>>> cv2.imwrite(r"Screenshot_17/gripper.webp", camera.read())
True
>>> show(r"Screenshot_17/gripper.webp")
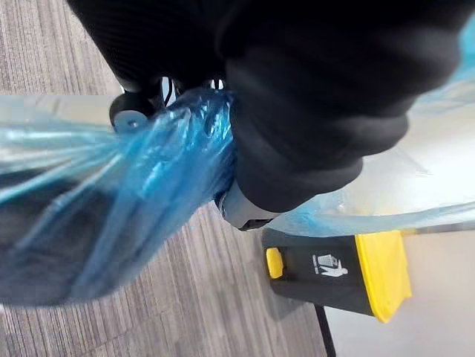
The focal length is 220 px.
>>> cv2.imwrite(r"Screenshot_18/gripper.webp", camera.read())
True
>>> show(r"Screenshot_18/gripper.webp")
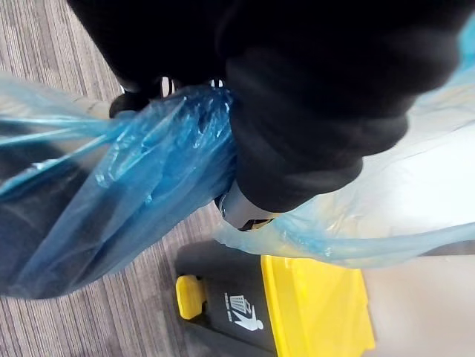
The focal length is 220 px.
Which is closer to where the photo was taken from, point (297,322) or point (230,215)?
point (230,215)
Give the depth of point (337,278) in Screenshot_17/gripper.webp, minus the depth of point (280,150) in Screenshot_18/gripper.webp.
0.654 m
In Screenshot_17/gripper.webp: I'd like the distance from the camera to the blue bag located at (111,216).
~0.098 m
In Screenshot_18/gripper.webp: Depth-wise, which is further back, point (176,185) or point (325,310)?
point (325,310)
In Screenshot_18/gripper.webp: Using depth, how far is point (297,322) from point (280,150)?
~0.383 m
